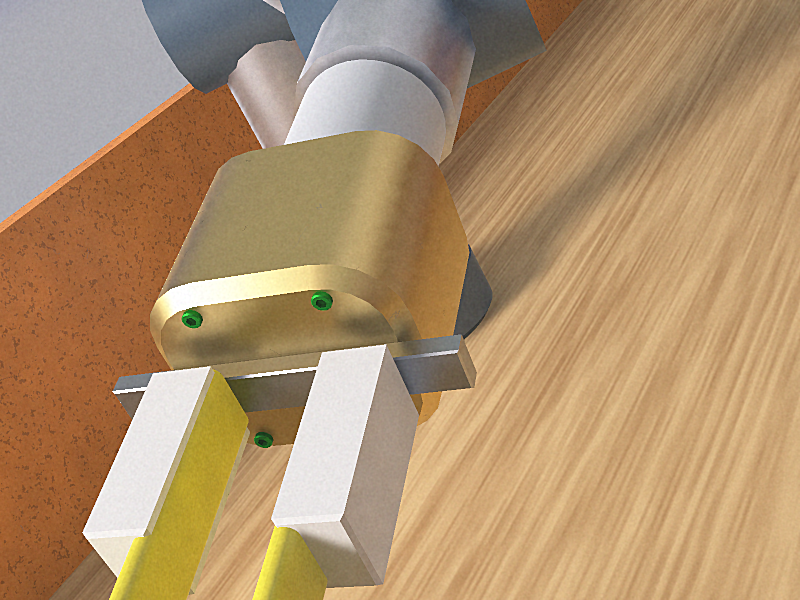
please estimate depth for the point at 398,247

28.3 cm from the camera.

So how far is the point at 466,305 from the point at 557,26?

The distance is about 55.5 cm.

Find which of the point at 455,595 and the point at 466,305 lies farther from the camera.

Probably the point at 466,305.

For the point at 557,26 and the point at 542,557, whose distance to the camera is larger?

The point at 557,26 is the more distant one.

ok so the point at 353,526 and the point at 251,227, which one is further away from the camera in this shot

The point at 251,227 is farther.

need distance the point at 353,526 to the point at 455,595

I'd say 20.3 cm.

Next, the distance between the point at 398,247 and the point at 251,227.

3.8 cm

